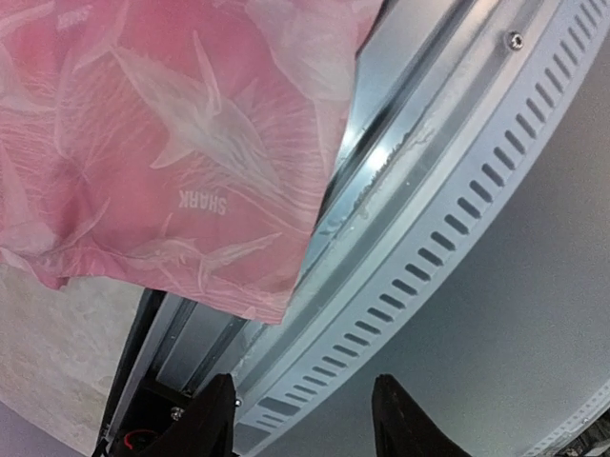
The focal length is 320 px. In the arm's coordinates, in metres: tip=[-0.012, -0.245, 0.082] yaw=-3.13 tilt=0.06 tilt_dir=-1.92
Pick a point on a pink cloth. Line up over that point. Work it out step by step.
Pink cloth: pixel (172, 129)
Spot straight below the gripper: (300, 277)
Offset right in the image ≈ -0.060 m
Offset up in the image ≈ 0.073 m
Image right, in the arm's axes = (cos(yaw), sin(yaw)) = (cos(-3.13), sin(-3.13)) = (-1.000, -0.012)
Image up, in the arm's axes = (-sin(yaw), cos(yaw)) = (0.012, -1.000)
Move = offset right · image right + offset up · image up = -0.060 · (-1.000, -0.012) + 0.073 · (0.012, -1.000) = (0.061, -0.072) m
Target = tip + move = (-0.012, -0.245) + (0.061, -0.072) = (0.049, -0.317) m
Distance to move = √(0.061² + (-0.072)²) = 0.094 m
Lined up before moving (within 0.02 m)? 0.094 ≥ 0.02, so no
